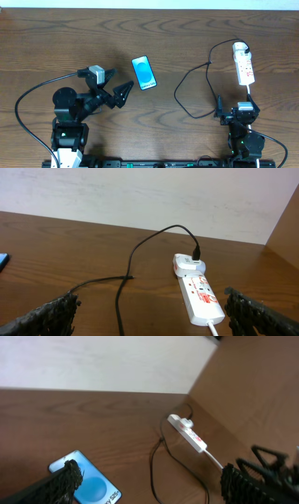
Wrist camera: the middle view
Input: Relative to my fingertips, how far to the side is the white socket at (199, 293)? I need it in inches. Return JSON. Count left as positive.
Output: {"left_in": -4}
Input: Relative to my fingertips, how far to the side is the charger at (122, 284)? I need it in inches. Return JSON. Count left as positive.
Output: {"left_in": 2}
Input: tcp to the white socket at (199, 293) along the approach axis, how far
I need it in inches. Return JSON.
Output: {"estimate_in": 7}
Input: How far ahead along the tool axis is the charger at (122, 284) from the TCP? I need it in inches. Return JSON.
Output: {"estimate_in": 8}
